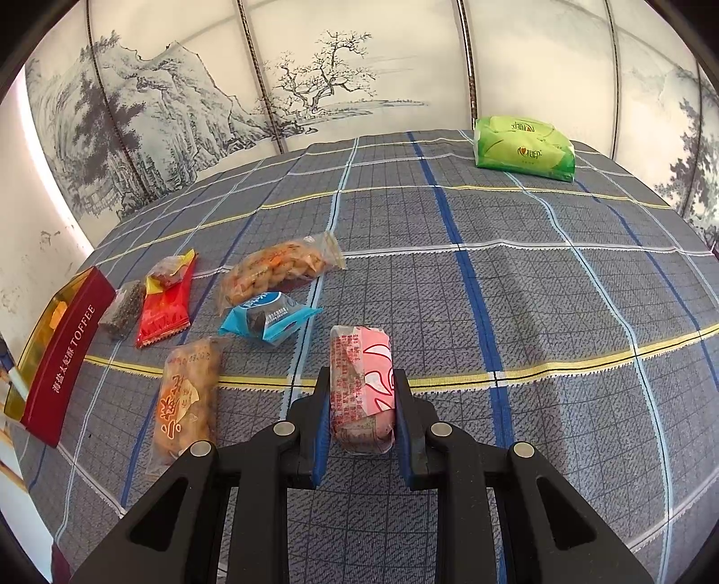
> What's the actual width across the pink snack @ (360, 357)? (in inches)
Around 1.0 inches
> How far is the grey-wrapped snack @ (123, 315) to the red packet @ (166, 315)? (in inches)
Around 2.7 inches
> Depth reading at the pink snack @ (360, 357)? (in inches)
Around 4.3 inches
